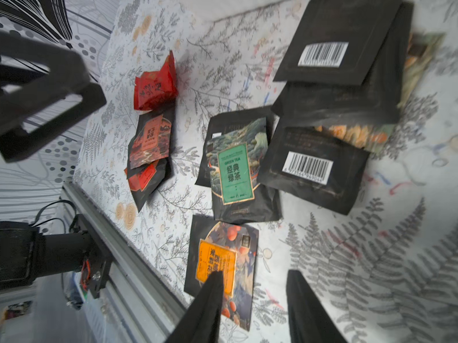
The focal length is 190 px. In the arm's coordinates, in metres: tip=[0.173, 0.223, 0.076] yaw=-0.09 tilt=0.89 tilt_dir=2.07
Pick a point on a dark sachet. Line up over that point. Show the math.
Dark sachet: pixel (244, 201)
Going straight down, the gripper lands at: (303, 260)
Error right in the image: about -0.051 m
Error up in the image: about 0.044 m
Image right, in the arm's axes = (cos(yaw), sin(yaw)) = (cos(-0.09), sin(-0.09)) = (0.996, -0.090)
Image up, in the arm's axes = (-sin(yaw), cos(yaw)) = (0.090, 0.996)
Move = error right * image right + error up * image up = -0.051 * (0.996, -0.090) + 0.044 * (0.090, 0.996) = (-0.047, 0.048) m
Target = tip + move = (0.173, 0.223) + (-0.047, 0.048) = (0.126, 0.271) m
Distance to move = sqrt((-0.047)^2 + 0.048^2) = 0.067 m
Already lined up (within 0.02 m)? 0.067 >= 0.02, so no
